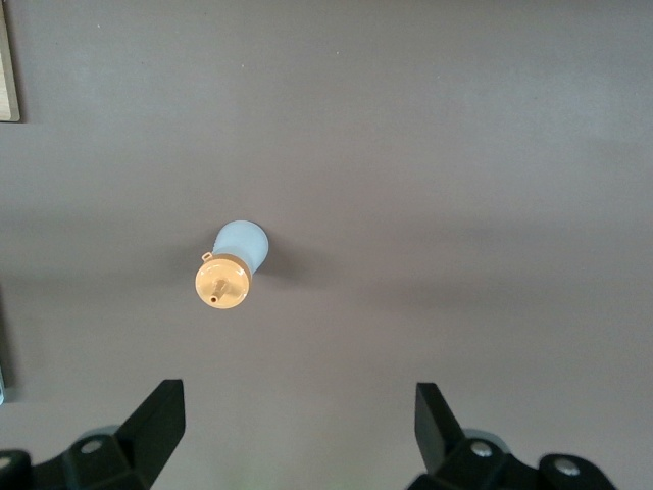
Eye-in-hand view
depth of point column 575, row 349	60.4 centimeters.
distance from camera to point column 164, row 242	54.0 centimeters.
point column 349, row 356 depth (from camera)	59.3 centimeters.
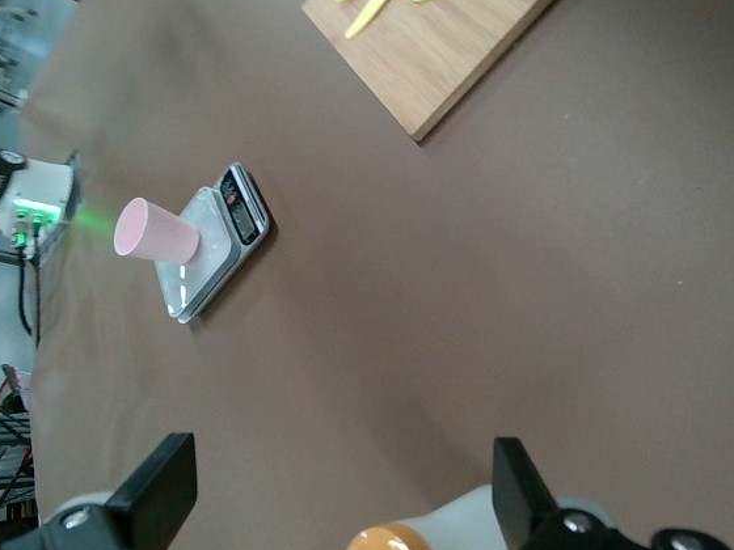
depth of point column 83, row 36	136.7 centimeters.
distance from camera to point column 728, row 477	31.3 centimeters.
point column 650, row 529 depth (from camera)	33.2 centimeters.
